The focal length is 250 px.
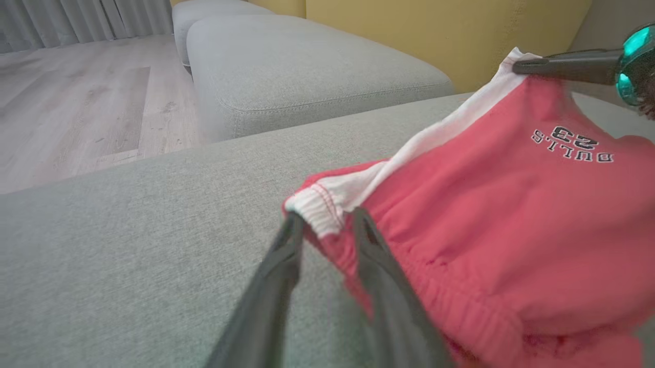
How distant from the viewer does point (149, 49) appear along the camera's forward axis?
2.048m

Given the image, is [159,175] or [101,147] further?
[101,147]

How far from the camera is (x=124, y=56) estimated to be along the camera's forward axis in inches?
73.13

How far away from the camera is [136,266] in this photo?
13.8 centimetres

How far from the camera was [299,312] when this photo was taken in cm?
12.0

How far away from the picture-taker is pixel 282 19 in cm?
103.3

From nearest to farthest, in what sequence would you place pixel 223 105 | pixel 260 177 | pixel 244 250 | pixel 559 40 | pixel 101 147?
pixel 244 250, pixel 260 177, pixel 223 105, pixel 559 40, pixel 101 147

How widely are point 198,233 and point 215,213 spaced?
1.8 centimetres

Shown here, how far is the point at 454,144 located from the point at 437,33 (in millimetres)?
652

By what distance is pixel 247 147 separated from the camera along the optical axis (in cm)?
24.0

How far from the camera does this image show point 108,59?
1.821 m

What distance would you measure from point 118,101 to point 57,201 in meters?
1.436

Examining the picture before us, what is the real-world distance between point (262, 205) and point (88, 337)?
0.110 meters

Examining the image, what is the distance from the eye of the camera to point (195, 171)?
0.208m

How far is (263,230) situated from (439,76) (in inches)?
24.17

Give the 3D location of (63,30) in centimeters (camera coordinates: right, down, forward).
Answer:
(-249.2, -155.6, 217.1)

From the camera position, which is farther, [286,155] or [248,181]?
[286,155]

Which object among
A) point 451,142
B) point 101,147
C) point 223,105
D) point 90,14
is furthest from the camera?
point 90,14

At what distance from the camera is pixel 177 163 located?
21.7 cm

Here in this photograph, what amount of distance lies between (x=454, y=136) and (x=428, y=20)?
669 mm

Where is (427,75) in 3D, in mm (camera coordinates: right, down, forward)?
(231, -280, 576)

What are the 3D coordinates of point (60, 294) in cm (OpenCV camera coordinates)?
(-14.1, 5.2, 12.4)

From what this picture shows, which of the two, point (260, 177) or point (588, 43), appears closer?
point (260, 177)
